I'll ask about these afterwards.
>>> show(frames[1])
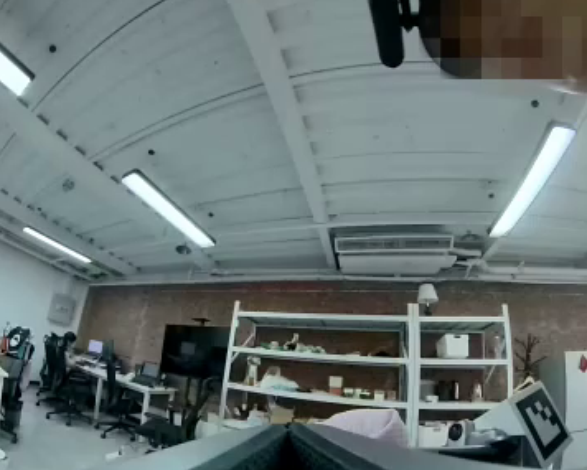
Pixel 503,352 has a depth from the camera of 212 centimetres.
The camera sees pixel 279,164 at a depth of 251 centimetres.
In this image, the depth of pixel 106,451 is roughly 194 centimetres.
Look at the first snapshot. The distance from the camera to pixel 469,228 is 291 centimetres.
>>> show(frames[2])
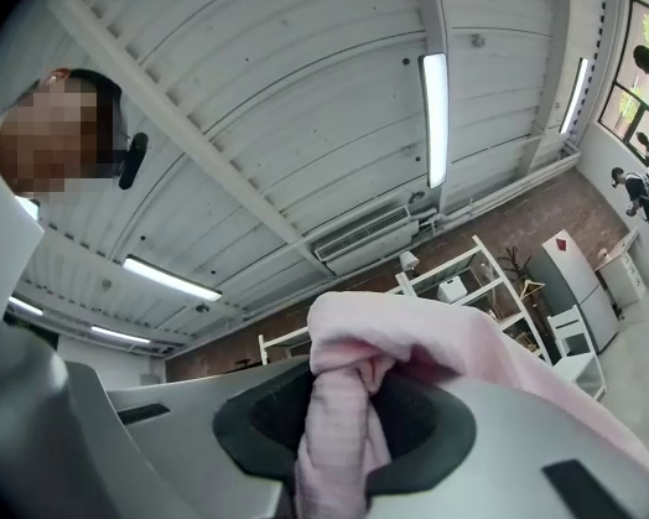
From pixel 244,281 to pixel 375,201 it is 258 centimetres.
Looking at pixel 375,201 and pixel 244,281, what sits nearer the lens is pixel 375,201.
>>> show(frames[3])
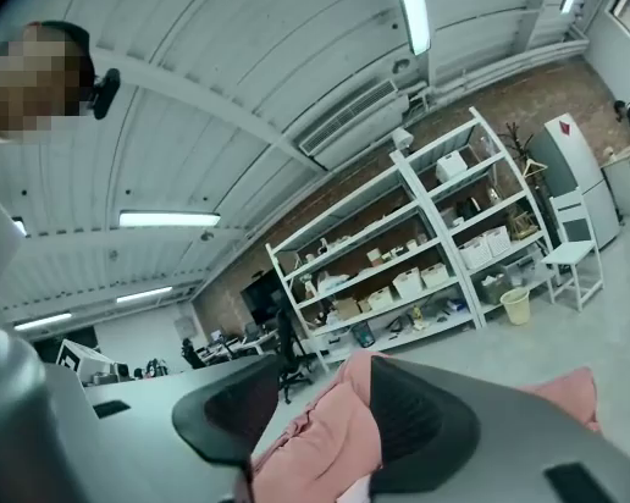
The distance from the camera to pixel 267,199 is 364 centimetres.
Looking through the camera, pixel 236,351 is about 371 centimetres away.
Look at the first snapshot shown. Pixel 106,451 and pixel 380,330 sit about 410 centimetres from each other.
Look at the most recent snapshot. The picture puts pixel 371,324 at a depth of 288 centimetres.
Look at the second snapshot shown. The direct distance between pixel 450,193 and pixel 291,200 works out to 265 centimetres.
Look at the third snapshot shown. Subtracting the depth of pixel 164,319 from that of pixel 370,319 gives -196 centimetres.
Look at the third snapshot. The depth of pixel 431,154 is 193 centimetres.
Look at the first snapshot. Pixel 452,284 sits 337 centimetres from the camera.
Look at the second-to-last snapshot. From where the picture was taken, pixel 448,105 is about 117 centimetres away.
